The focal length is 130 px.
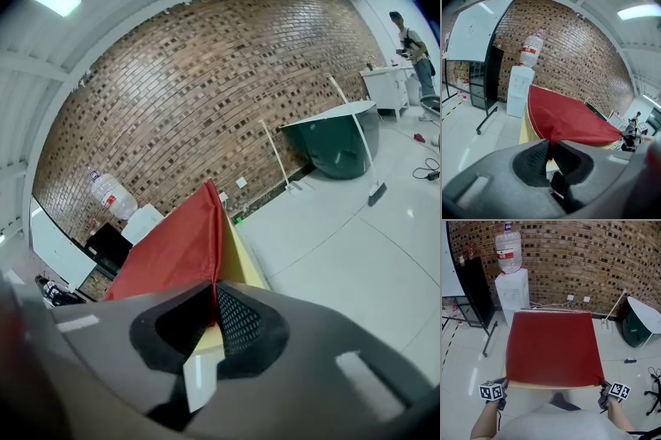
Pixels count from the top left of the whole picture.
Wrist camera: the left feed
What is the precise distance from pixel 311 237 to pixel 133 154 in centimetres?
170.5

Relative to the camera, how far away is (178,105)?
89.3cm

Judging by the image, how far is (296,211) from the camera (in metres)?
1.125

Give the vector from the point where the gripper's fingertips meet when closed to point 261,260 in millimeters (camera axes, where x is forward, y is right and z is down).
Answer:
(900, 348, 279)

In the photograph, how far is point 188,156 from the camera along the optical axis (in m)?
1.136

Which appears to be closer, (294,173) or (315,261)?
(315,261)

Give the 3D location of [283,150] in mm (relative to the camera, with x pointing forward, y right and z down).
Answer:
(1214, 685, -732)

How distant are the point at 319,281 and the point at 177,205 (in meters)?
1.382

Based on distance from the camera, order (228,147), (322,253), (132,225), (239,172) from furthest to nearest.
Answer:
(239,172) > (228,147) > (132,225) > (322,253)

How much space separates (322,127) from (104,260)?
88.99 inches

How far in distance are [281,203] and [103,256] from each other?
6.481 feet

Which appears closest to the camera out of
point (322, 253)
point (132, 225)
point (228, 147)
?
point (322, 253)

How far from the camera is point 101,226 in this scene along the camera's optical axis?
4.265 ft

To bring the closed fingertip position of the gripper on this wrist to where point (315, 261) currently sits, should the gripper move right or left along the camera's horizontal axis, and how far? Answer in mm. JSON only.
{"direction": "right", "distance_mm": 638}

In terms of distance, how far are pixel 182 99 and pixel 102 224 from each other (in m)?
1.690

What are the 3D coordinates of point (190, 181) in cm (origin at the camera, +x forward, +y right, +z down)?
(125.9, -29.7, -38.5)

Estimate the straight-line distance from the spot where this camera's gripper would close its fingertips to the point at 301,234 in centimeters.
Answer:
105.0

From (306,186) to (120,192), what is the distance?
5.820 ft

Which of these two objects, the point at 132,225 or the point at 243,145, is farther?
the point at 243,145

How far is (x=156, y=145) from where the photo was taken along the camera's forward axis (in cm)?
104.0

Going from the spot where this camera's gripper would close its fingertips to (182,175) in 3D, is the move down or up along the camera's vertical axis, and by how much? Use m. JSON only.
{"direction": "up", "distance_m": 0.489}

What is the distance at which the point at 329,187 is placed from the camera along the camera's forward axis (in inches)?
40.43

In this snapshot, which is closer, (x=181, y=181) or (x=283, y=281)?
(x=283, y=281)

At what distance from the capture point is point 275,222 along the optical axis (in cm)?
119.0

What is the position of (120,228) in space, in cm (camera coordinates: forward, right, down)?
(138.3, -124.8, 10.7)

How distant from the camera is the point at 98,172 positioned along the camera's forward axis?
1.031 metres

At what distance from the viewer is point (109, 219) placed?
130.9cm
